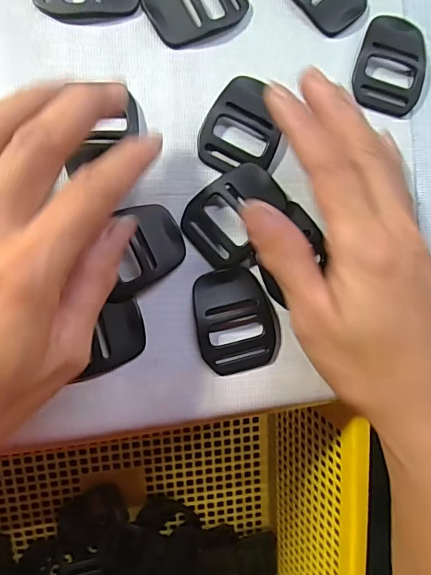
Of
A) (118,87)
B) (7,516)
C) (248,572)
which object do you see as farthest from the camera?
(248,572)

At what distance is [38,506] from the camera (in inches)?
13.47

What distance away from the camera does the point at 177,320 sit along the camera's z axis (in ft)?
0.719

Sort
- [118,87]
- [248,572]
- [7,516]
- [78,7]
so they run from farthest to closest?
[248,572] > [7,516] > [78,7] > [118,87]

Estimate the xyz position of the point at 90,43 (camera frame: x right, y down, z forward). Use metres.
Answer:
(-0.058, -0.113, 0.221)

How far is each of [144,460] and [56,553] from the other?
9.7 cm

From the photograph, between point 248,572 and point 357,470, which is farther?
point 248,572

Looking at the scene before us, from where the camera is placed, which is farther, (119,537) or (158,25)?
(119,537)

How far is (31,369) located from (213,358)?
0.089 metres

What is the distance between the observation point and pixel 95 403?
211mm

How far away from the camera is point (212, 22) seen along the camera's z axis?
226 millimetres

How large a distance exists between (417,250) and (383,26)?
129mm

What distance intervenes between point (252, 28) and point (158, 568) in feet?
1.207

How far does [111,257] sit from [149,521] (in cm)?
26.2

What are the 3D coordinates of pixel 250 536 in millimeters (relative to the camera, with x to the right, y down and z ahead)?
(29, 202, 380)

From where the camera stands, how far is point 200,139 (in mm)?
222

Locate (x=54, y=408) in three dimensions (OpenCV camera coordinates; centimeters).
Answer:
(-7.1, 5.3, 20.6)

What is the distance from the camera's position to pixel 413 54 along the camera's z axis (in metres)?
0.244

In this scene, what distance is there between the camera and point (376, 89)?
24.4cm

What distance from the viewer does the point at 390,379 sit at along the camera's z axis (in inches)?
7.18

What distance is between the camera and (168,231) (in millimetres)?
217

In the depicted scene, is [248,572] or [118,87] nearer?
[118,87]
